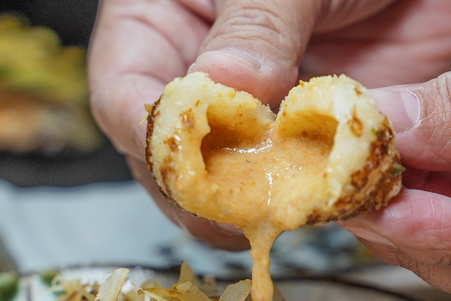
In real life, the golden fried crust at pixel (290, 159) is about 5.4 centimetres long.
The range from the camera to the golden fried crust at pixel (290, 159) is 16.0 centimetres.
